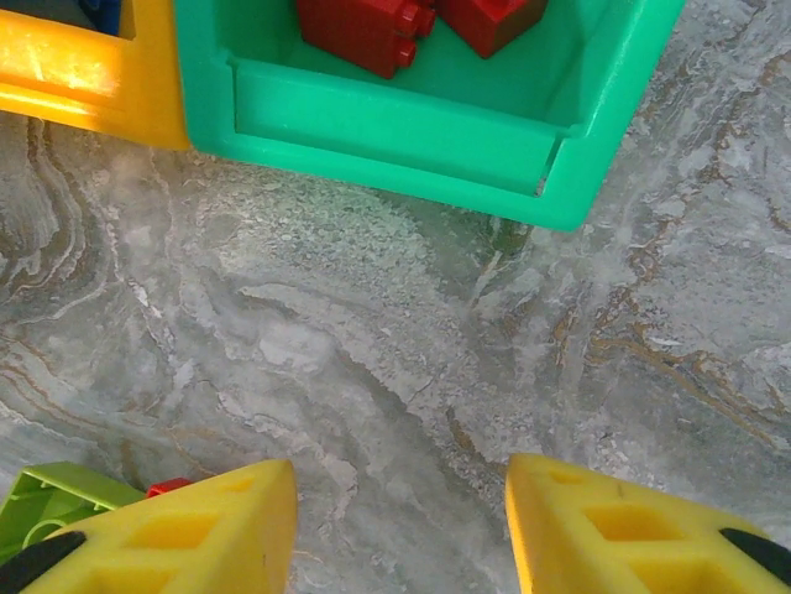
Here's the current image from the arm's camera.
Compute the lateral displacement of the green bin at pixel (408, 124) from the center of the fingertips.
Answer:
2 mm to the right, more or less.
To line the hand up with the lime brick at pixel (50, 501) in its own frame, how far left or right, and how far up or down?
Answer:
Move the gripper 99 mm to the left and 37 mm down.
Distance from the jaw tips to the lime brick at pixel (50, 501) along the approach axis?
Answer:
About 28 mm along the axis.
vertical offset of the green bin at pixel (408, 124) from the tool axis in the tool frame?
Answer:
That's 58 mm up, gripper frame.
